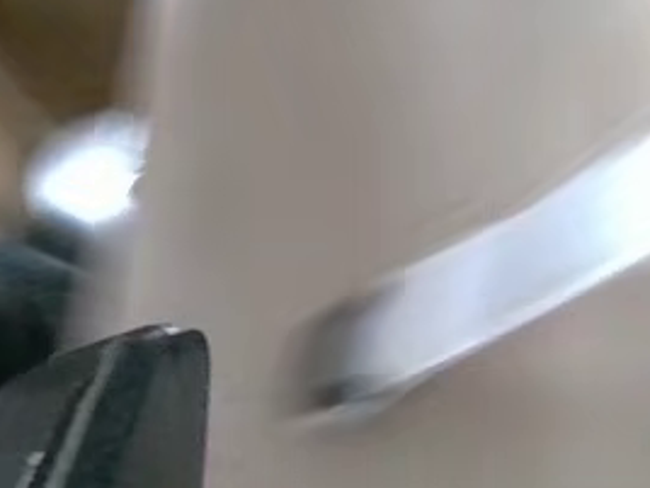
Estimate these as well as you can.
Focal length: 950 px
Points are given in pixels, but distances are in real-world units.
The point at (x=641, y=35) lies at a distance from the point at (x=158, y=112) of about 4.5 inches.
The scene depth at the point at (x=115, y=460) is 2.8 inches.
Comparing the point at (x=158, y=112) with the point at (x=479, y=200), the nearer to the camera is the point at (x=479, y=200).
